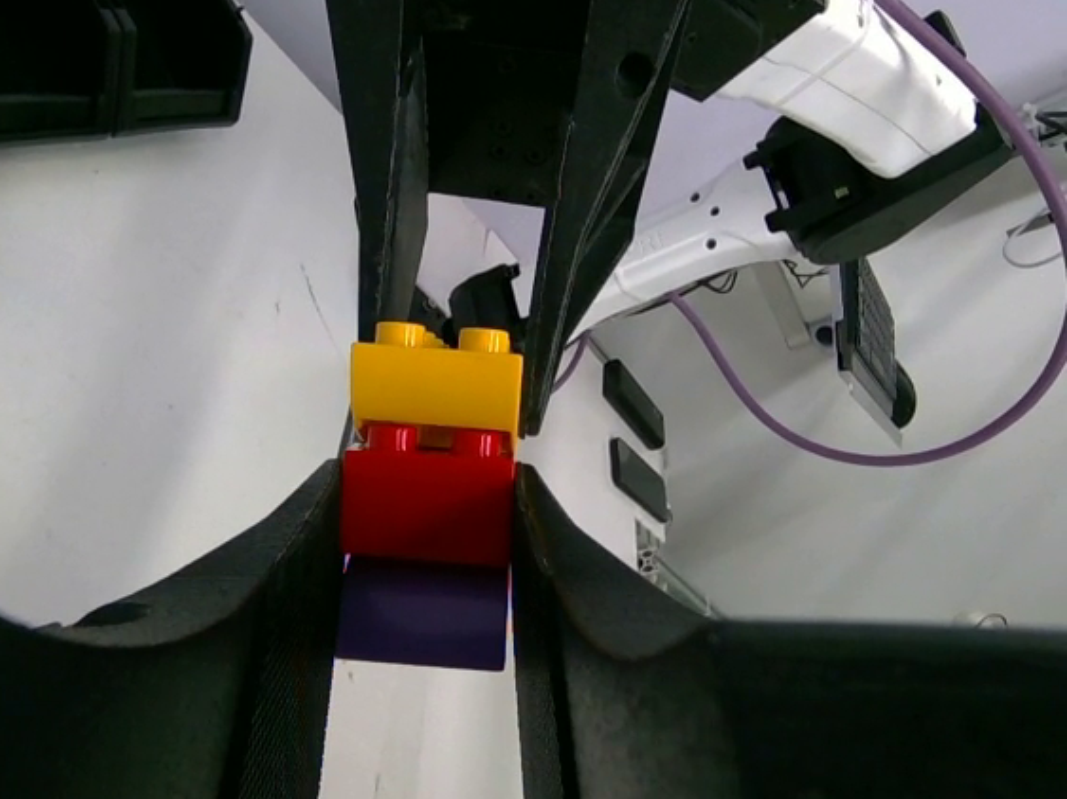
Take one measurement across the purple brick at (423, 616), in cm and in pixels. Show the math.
Real size ≈ 1.7 cm
Opposite edges: (420, 666), (428, 566)
Size in the image = √((428 − 420)² + (666 − 566)²) = 100 px
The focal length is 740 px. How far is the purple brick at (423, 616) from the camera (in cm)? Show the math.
Depth = focal length × real size ÷ size in the image = 740 × 1.7 ÷ 100 = 12.6 cm
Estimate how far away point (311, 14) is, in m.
0.705
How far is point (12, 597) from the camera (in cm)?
35.8
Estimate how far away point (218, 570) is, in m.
0.090
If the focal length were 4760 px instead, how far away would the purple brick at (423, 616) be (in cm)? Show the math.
Depth = focal length × real size ÷ size in the image = 4760 × 1.7 ÷ 100 = 80.9 cm
